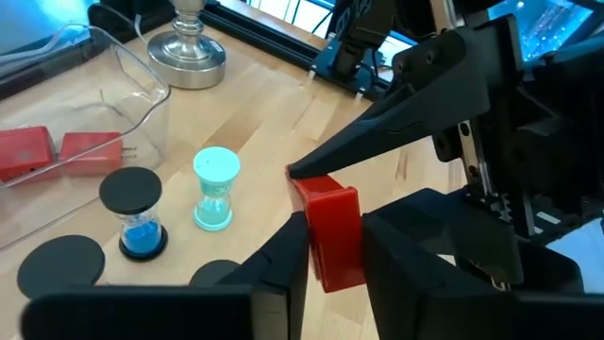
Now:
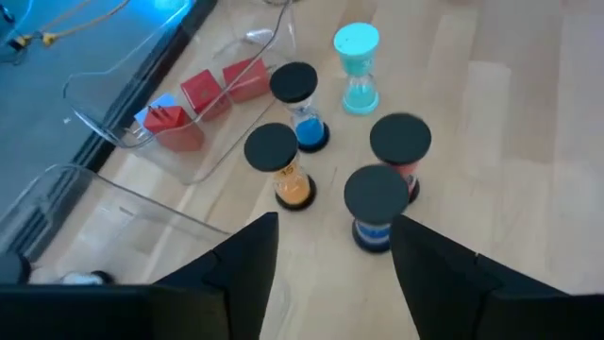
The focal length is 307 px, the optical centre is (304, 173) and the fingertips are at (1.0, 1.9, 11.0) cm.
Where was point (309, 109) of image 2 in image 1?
[144, 217]
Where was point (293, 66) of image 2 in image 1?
[133, 174]
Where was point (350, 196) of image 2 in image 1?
out of view
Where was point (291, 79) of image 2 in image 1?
[125, 189]
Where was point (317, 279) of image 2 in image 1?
out of view
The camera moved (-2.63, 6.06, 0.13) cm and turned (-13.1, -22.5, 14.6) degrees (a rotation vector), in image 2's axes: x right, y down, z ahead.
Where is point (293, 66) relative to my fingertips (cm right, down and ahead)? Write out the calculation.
Same point in image 1: (133, 174)
Lens distortion: small
Corrected for the turn = (133, 174) rotated by (13.1, 22.5, -14.6) degrees = (263, 131)
Parallax in y = 131 - 66 = 65 px
Pixels from centre = 131 - 173 = -42 px
Depth = (focal length * move down - pixels from centre * move ahead) / parallax = (307 * 6.06 - (-42) * 0.13) / 65 = (1860.42 - (-5.46)) / 65 = 1865.88 / 65 = 28.7 cm
Right of the camera = (x - centre x) * depth / focal length = (293 - 304) * 28.7 / 307 = -1.0 cm
Down from the camera = (y - centre y) * depth / focal length = (66 - 173) * 28.7 / 307 = -10.0 cm
From the fingertips = (right, down, depth) - fingertips = (-1.0, -10.0, 28.7) - (1.0, 1.9, 11.0) = (-2.0, -11.9, 17.7) cm
Would the fingertips close on that exact spot? no
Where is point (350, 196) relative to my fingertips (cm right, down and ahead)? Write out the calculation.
Same point in image 1: out of view, so can't triangulate
Depth by eye ≈ 22.4 cm
Right of the camera = (x - centre x) * depth / focal length = (350 - 304) * 22.4 / 307 = 3.4 cm
Down from the camera = (y - centre y) * depth / focal length = (196 - 173) * 22.4 / 307 = 1.7 cm
From the fingertips = (right, down, depth) - fingertips = (3.4, 1.7, 22.4) - (1.0, 1.9, 11.0) = (2.4, -0.2, 11.4) cm
Would the fingertips close on that exact spot? no
